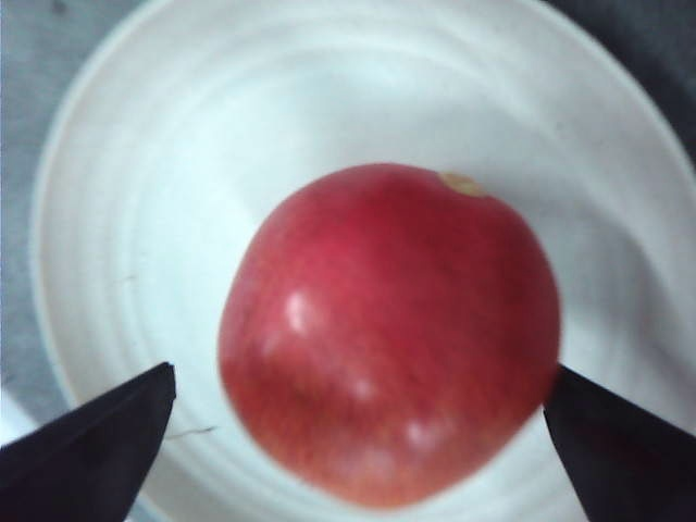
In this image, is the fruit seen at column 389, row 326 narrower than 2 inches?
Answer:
no
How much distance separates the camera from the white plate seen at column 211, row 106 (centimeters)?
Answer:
The depth is 15.8 centimeters.
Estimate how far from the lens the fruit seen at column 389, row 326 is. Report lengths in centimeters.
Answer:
About 9.0 centimeters.
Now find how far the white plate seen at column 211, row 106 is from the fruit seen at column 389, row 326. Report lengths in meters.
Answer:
Approximately 0.105 meters.
